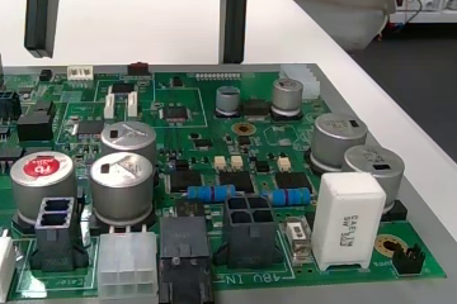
Along its longest axis, how long is the white relay block? In centimeters, please. 2.6 cm
So how far away from us is the plug in this picture? In centimeters, please. 11.7 cm
How wide is the white relay block, so I know how far to open the claw? In centimeters, please. 1.6 cm
Find the real distance, not the image one, between the white relay block located at (343, 218) and the plug located at (184, 259). In centimeters, please. 4.1 cm
